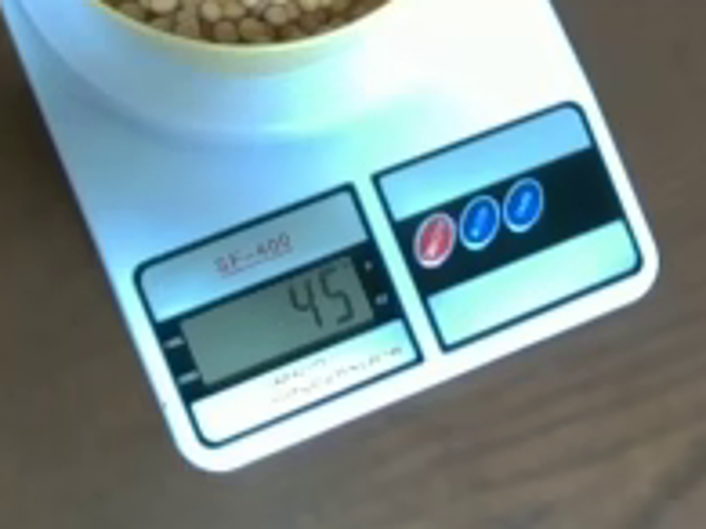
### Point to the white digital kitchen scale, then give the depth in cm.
column 555, row 313, 34 centimetres

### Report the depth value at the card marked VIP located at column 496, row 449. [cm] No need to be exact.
No card marked VIP in this image

